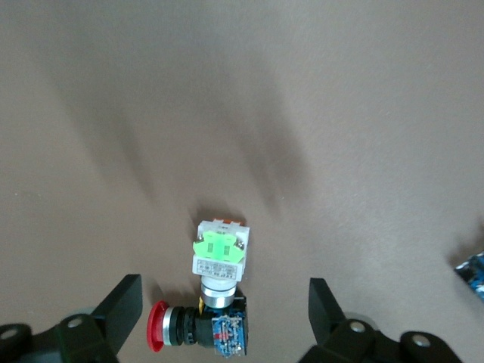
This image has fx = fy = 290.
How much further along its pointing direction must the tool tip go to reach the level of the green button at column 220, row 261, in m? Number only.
0.043

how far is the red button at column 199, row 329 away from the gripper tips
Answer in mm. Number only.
82

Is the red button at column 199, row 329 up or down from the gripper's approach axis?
down

